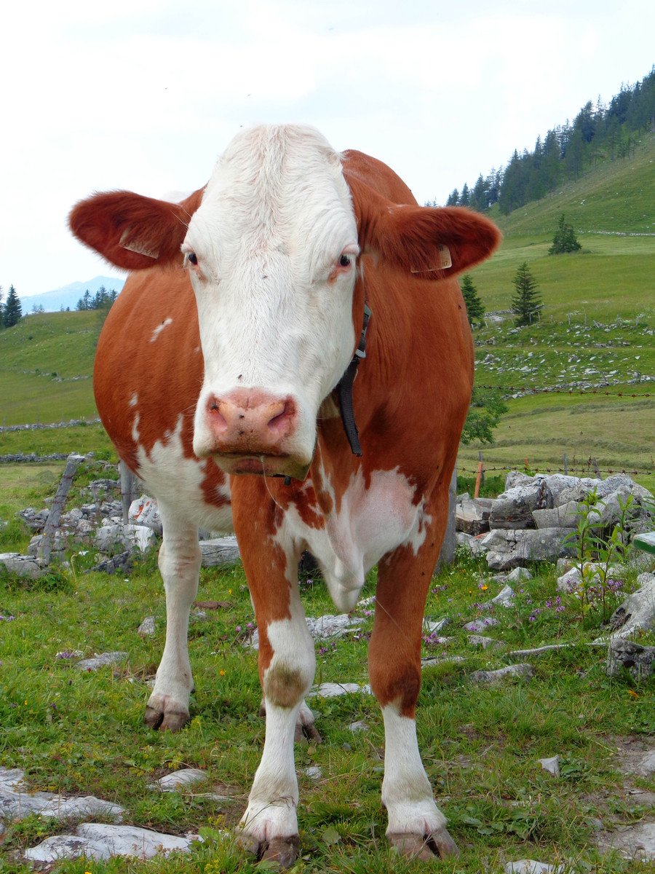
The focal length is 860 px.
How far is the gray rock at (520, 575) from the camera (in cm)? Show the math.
Endpoints: (506, 580), (530, 573)
Physical size ~ 24.9 cm
Size in pixels = sqrt((530 - 506)**2 + (580 - 573)**2) = 25 px
Distance from the camera = focal length * physical size / size in pixels = 860 * 24.9 / 25 = 856.6 cm
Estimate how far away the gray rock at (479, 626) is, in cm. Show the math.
Endpoints: (466, 631), (496, 618)
Physical size ~ 25.5 cm
Size in pixels = sqrt((496 - 466)**2 + (631 - 618)**2) = 33 px
Distance from the camera = focal length * physical size / size in pixels = 860 * 25.5 / 33 = 664.5 cm
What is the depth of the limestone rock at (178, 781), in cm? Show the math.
Endpoints: (156, 785), (206, 772)
Physical size ~ 25.8 cm
Size in pixels = sqrt((206 - 156)**2 + (785 - 772)**2) = 52 px
Distance from the camera = focal length * physical size / size in pixels = 860 * 25.8 / 52 = 426.7 cm
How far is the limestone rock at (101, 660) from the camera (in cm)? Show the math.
Endpoints: (79, 668), (126, 652)
Physical size ~ 38.0 cm
Size in pixels = sqrt((126 - 79)**2 + (668 - 652)**2) = 50 px
Distance from the camera = focal length * physical size / size in pixels = 860 * 38.0 / 50 = 653.6 cm
